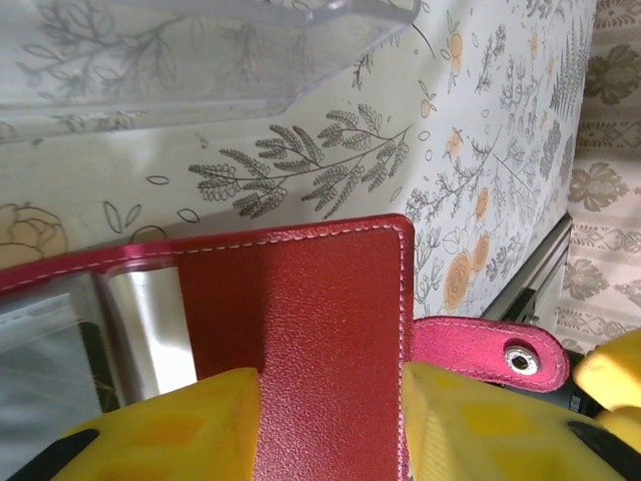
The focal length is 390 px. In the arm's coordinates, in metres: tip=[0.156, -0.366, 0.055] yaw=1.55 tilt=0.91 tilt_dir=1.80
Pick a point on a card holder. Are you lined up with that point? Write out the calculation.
Card holder: pixel (305, 305)
Where the gripper would land if lowered vertically: (306, 372)
Error right in the image: about 0.001 m
Error up in the image: about 0.018 m
Image right, in the arm's axes = (cos(yaw), sin(yaw)) = (cos(1.55), sin(1.55)) = (0.021, 1.000)
Image up, in the arm's axes = (-sin(yaw), cos(yaw)) = (-1.000, 0.021)
Move = error right * image right + error up * image up = 0.001 * (0.021, 1.000) + 0.018 * (-1.000, 0.021) = (-0.018, 0.001) m
Target = tip + move = (0.156, -0.366) + (-0.018, 0.001) = (0.138, -0.365) m
Length of the move = sqrt((-0.018)^2 + 0.001^2) = 0.018 m
Lined up (within 0.02 m)? 0.018 < 0.02, so yes
